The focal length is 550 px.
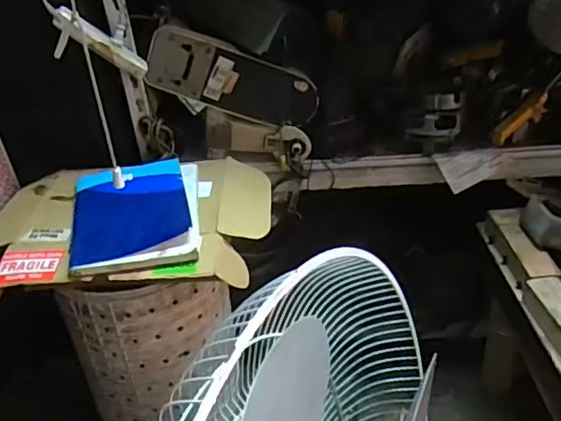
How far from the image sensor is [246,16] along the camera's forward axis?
0.818m

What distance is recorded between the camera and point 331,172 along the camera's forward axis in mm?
886

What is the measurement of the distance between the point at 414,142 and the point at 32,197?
56.7 cm

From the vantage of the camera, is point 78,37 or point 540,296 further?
point 78,37

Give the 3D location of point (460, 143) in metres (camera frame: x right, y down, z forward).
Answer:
(0.289, -0.108, 0.892)

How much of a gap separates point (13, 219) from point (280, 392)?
0.584 metres

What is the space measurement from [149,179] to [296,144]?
0.781 ft

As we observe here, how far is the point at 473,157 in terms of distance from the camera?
33.72 inches

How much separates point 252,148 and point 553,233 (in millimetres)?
450

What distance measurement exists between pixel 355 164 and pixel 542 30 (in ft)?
1.040

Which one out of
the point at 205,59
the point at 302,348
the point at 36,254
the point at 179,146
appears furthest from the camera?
the point at 179,146

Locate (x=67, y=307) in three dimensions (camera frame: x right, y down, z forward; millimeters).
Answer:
(-293, 133, 736)

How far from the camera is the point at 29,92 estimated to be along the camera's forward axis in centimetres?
82.0

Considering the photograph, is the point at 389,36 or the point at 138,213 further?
the point at 389,36

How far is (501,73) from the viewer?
939mm

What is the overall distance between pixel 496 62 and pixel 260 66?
1.347 ft

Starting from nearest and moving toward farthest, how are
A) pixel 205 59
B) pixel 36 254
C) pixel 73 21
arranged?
pixel 36 254
pixel 73 21
pixel 205 59

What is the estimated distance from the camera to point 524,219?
30.46 inches

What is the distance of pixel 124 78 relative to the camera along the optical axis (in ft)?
2.674

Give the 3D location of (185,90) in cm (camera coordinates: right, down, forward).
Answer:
(-14.6, -18.4, 83.1)

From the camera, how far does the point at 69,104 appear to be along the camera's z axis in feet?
2.789

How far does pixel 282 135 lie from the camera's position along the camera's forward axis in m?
0.845
